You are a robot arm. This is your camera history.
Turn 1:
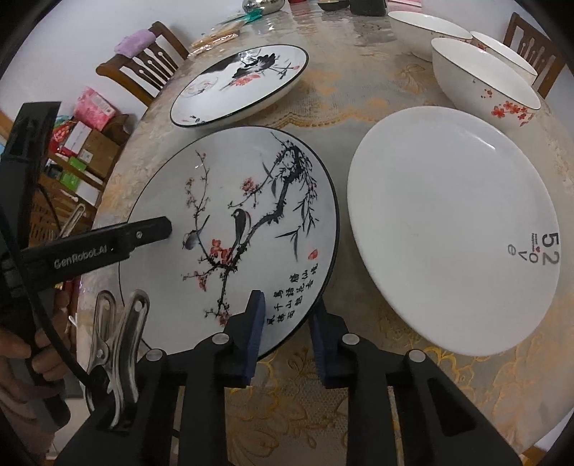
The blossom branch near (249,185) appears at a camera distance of 0.16m.
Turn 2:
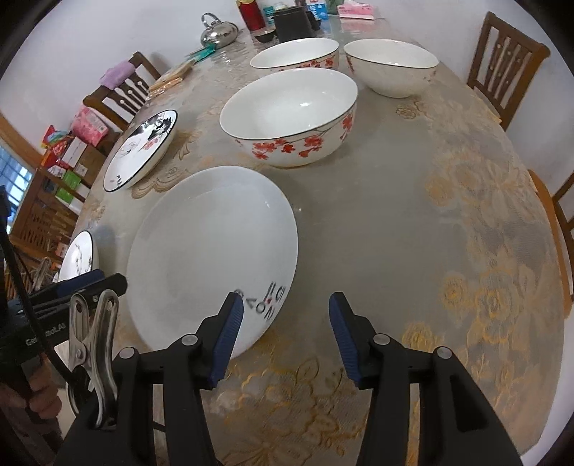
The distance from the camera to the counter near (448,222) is 0.15m.
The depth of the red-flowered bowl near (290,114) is 0.21m.
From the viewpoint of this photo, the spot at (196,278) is 0.18m away.
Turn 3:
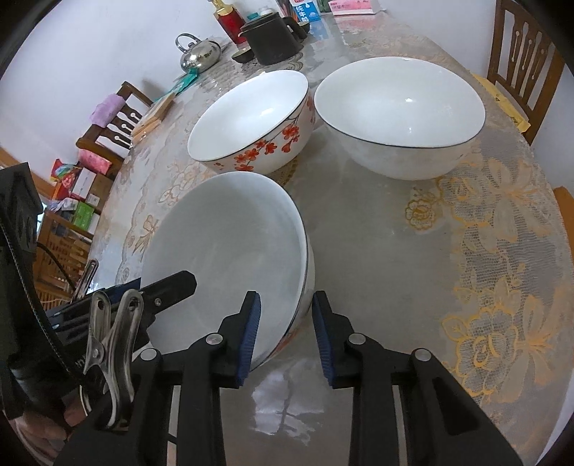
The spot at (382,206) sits 0.15m from the camera.
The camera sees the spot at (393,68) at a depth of 0.13m.
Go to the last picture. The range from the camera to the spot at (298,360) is 0.14m.
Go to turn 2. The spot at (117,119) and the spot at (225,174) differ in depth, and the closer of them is the spot at (225,174).
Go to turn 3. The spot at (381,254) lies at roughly 0.14m from the camera.
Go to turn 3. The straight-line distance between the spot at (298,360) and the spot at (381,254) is 0.09m.
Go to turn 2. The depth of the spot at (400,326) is 0.13m.
